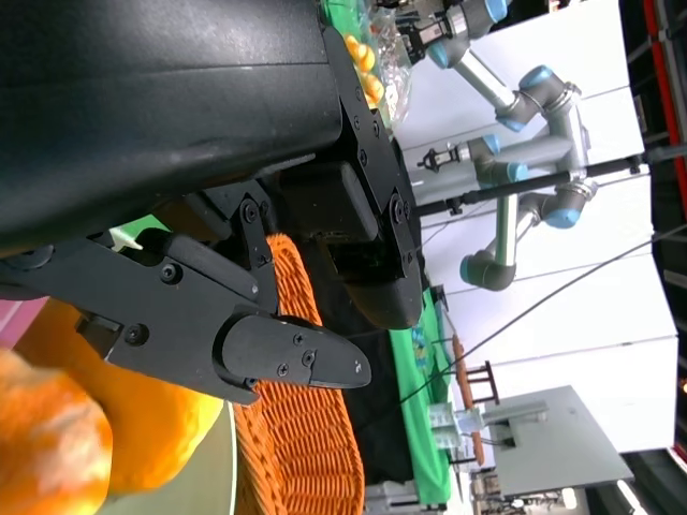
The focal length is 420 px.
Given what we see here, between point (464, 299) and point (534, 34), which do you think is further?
point (464, 299)

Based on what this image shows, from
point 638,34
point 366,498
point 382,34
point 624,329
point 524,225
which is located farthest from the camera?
point 638,34

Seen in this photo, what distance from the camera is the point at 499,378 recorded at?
2053mm

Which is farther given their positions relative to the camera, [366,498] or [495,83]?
[495,83]

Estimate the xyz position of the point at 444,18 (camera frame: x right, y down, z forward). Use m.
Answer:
(0.229, -0.584, 1.020)

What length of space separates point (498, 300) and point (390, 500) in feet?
4.152

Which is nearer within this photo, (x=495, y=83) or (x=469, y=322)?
(x=495, y=83)

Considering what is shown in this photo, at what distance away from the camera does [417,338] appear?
103.9 centimetres

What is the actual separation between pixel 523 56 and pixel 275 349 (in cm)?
198.7

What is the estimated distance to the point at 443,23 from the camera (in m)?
1.024

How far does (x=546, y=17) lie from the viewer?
1696 mm

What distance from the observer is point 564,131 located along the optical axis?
1569 mm

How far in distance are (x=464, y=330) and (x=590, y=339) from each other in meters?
0.576

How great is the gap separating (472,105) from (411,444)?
1373mm

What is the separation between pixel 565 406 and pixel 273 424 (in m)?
1.379

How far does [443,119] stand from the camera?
1.775 meters

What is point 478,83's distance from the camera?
57.93 inches

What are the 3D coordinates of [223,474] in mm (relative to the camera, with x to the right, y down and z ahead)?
(-69, 118, 227)

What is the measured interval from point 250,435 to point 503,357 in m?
1.961

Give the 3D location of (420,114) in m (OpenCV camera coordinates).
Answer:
(0.293, -0.609, 1.785)

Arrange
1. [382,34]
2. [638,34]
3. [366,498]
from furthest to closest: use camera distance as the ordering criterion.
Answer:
[638,34] → [366,498] → [382,34]

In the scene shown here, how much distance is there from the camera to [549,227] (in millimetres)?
1905

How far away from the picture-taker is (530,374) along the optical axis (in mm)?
2029
